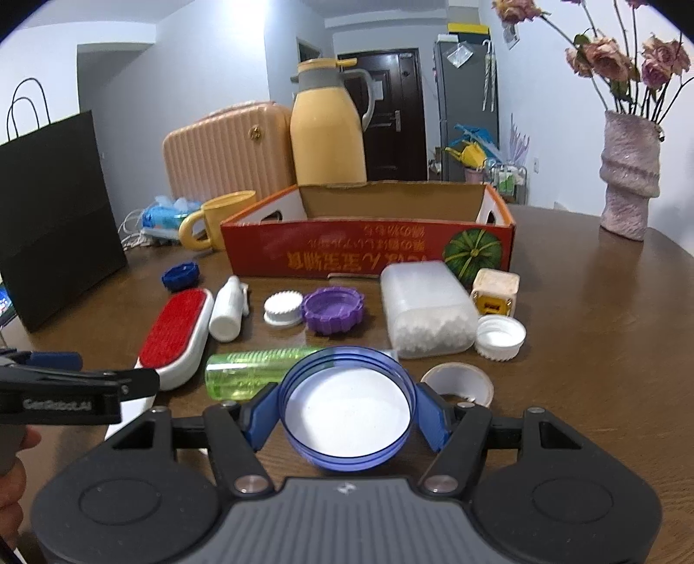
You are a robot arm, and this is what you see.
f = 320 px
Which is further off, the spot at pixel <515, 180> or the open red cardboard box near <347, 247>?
It's the spot at pixel <515, 180>.

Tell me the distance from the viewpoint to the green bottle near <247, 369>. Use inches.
The camera is 7.9 in from the green bottle near <247, 369>.

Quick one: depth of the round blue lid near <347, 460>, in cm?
Depth: 11.6 cm.

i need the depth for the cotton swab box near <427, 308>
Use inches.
Maybe 8.7 in.

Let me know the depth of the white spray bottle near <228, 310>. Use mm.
Depth: 272 mm.

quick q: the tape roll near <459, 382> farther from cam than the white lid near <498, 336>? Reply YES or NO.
NO

